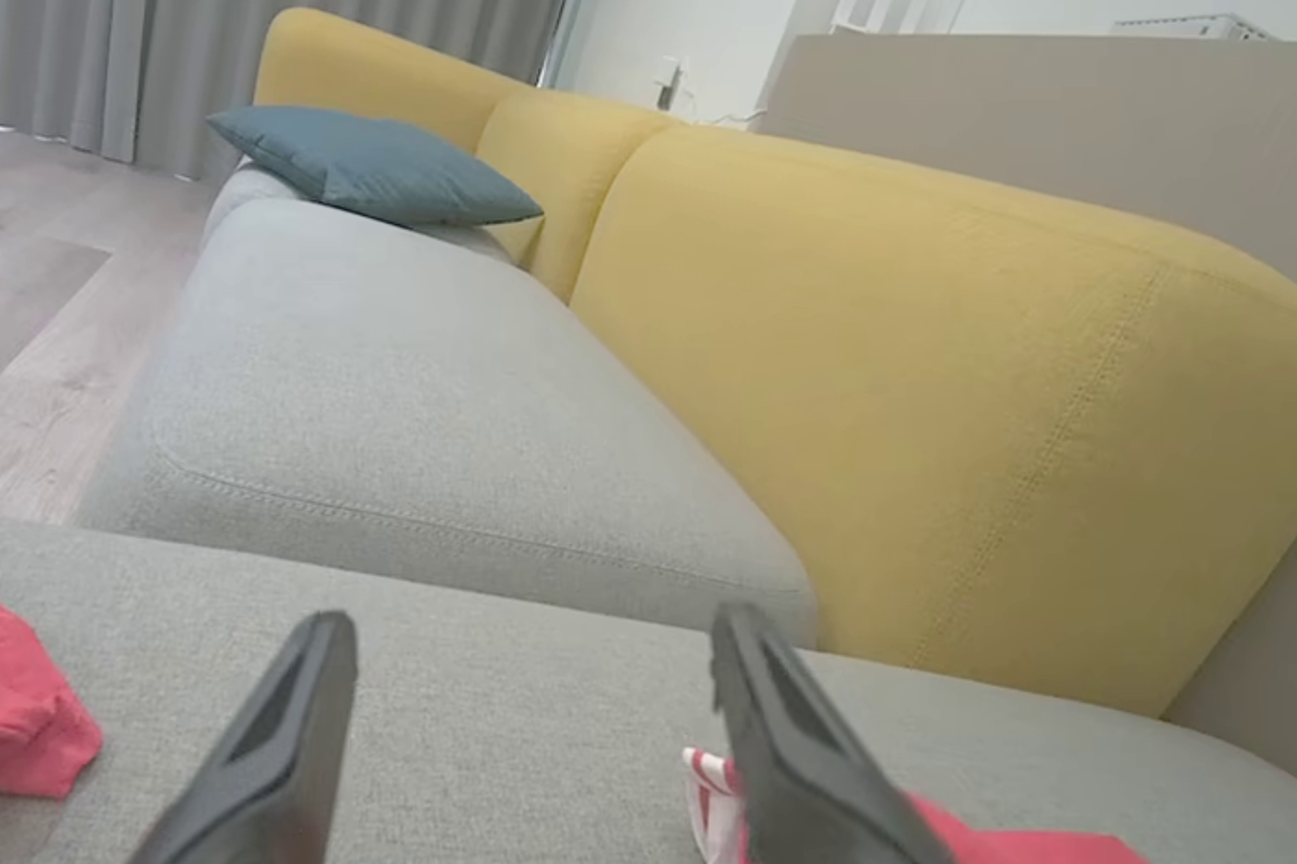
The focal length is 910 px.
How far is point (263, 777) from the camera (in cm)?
7.9
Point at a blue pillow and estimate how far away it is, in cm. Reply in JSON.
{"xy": [370, 165], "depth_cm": 155.9}
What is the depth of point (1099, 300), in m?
0.628
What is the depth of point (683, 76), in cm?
215.1
